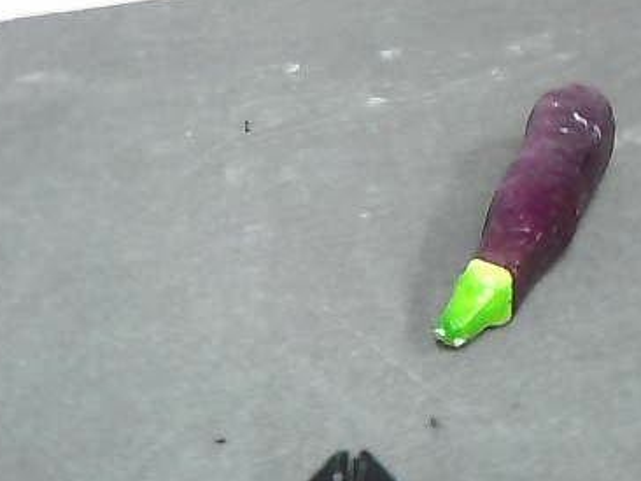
### Tell me how wide the eggplant is.
3.6 centimeters

